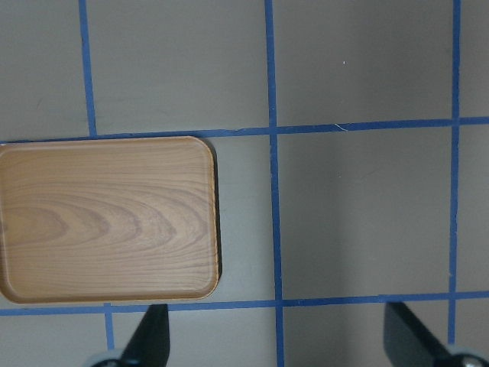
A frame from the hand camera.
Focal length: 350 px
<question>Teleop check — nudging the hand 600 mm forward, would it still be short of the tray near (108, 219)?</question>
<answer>no</answer>
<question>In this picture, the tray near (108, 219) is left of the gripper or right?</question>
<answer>left</answer>
